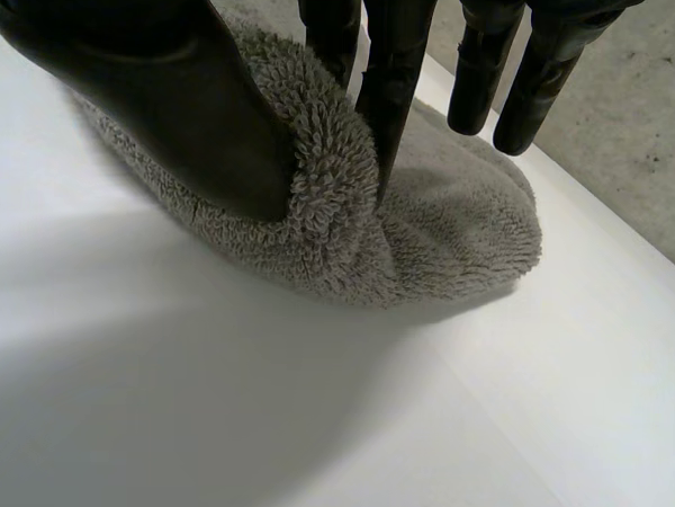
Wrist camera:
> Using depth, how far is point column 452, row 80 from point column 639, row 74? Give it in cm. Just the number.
23.9
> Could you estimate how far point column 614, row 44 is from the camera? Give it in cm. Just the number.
55.6
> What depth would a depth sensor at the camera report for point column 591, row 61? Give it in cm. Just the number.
57.6
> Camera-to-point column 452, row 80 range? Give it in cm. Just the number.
66.4
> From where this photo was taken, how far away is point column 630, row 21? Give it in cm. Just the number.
54.3
